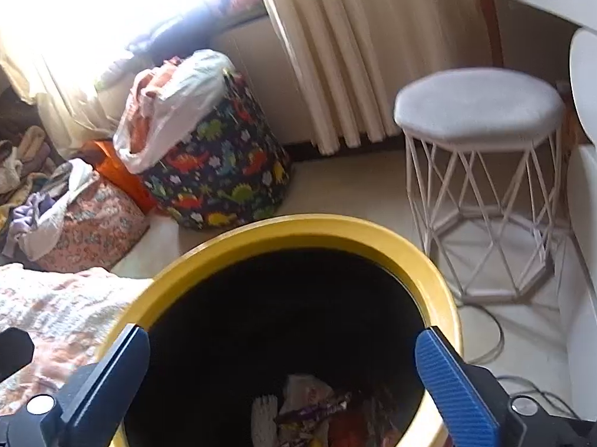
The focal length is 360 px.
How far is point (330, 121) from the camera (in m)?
1.204
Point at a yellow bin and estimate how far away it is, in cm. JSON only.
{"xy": [329, 297], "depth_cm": 32.7}
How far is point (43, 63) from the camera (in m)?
1.320
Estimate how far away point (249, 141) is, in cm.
119.3
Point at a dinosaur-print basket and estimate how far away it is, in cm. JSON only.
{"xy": [227, 172], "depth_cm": 117.1}
